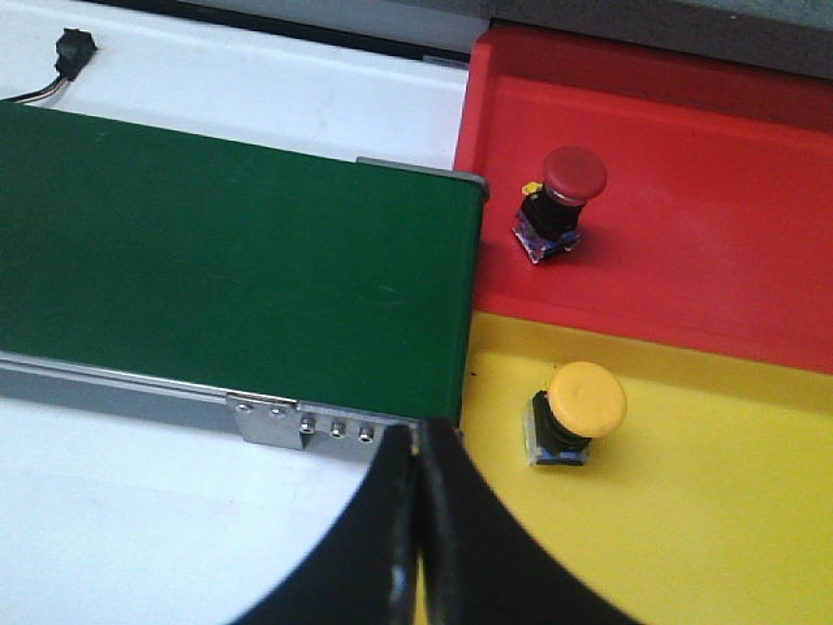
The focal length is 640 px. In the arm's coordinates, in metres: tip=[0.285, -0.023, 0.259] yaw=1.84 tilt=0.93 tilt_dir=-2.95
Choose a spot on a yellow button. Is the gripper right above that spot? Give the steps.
Yellow button: pixel (588, 402)
Where the gripper would land: below the image
Gap right in the image ~ 0.097 m
Gap up in the image ~ 0.088 m
Image right, in the arm's axes = (cos(yaw), sin(yaw)) = (cos(1.84), sin(1.84)) = (-0.266, 0.964)
Image up, in the arm's axes = (-sin(yaw), cos(yaw)) = (-0.964, -0.266)
Move = gap right * image right + gap up * image up = 0.097 * (-0.266, 0.964) + 0.088 * (-0.964, -0.266) = (-0.111, 0.070) m
Target = tip + move = (0.285, -0.023) + (-0.111, 0.070) = (0.174, 0.047) m
Length of the move = sqrt((-0.111)**2 + 0.070**2) = 0.131 m
Lined up (within 0.02 m)? 0.131 >= 0.02, so no
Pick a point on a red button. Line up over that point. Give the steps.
Red button: pixel (574, 169)
Where the gripper would land: below the image
Gap right in the image ~ 0.106 m
Gap up in the image ~ 0.227 m
Image right, in the arm's axes = (cos(yaw), sin(yaw)) = (cos(1.84), sin(1.84)) = (-0.266, 0.964)
Image up, in the arm's axes = (-sin(yaw), cos(yaw)) = (-0.964, -0.266)
Move = gap right * image right + gap up * image up = 0.106 * (-0.266, 0.964) + 0.227 * (-0.964, -0.266) = (-0.247, 0.042) m
Target = tip + move = (0.285, -0.023) + (-0.247, 0.042) = (0.038, 0.019) m
Length of the move = sqrt((-0.247)**2 + 0.042**2) = 0.251 m
Lined up before the move (within 0.02 m)? 0.251 >= 0.02, so no
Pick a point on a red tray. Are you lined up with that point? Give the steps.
Red tray: pixel (704, 253)
Where the gripper would land: below the image
Gap right in the image ~ 0.221 m
Gap up in the image ~ 0.229 m
Image right, in the arm's axes = (cos(yaw), sin(yaw)) = (cos(1.84), sin(1.84)) = (-0.266, 0.964)
Image up, in the arm's axes = (-sin(yaw), cos(yaw)) = (-0.964, -0.266)
Move = gap right * image right + gap up * image up = 0.221 * (-0.266, 0.964) + 0.229 * (-0.964, -0.266) = (-0.280, 0.152) m
Target = tip + move = (0.285, -0.023) + (-0.280, 0.152) = (0.005, 0.129) m
Length of the move = sqrt((-0.280)**2 + 0.152**2) = 0.319 m
Lined up (within 0.02 m)? 0.319 >= 0.02, so no
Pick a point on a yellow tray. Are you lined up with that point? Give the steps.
Yellow tray: pixel (695, 517)
Where the gripper would land: below the image
Gap right in the image ~ 0.175 m
Gap up in the image ~ 0.054 m
Image right, in the arm's axes = (cos(yaw), sin(yaw)) = (cos(1.84), sin(1.84)) = (-0.266, 0.964)
Image up, in the arm's axes = (-sin(yaw), cos(yaw)) = (-0.964, -0.266)
Move = gap right * image right + gap up * image up = 0.175 * (-0.266, 0.964) + 0.054 * (-0.964, -0.266) = (-0.099, 0.154) m
Target = tip + move = (0.285, -0.023) + (-0.099, 0.154) = (0.186, 0.131) m
Length of the move = sqrt((-0.099)**2 + 0.154**2) = 0.183 m
Lined up (within 0.02 m)? 0.183 >= 0.02, so no
